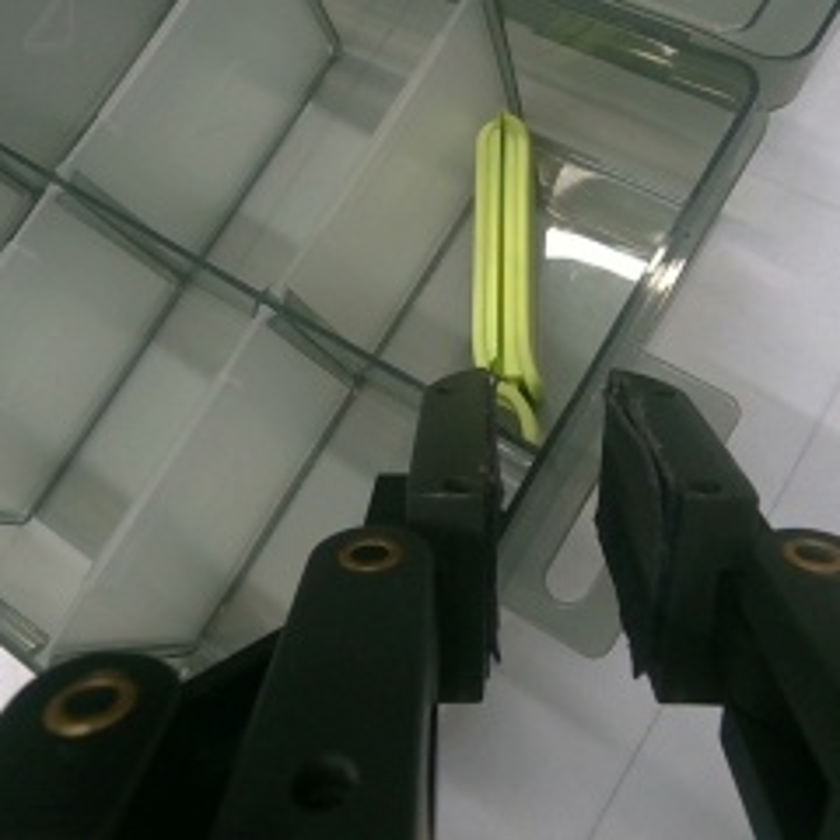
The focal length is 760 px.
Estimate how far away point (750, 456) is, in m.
0.138
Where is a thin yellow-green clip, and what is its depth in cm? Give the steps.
Position in the image: (502, 148)
Edge pixels: (475, 281), (531, 279)
Apparent span = √((531 - 475)² + (281 - 279)²) = 56 px
True span ≈ 1.0 cm
Distance = focal length · true span / apparent span = 760 · 1.0 / 56 = 13.6 cm
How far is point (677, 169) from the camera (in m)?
0.151
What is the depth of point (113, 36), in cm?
17.9
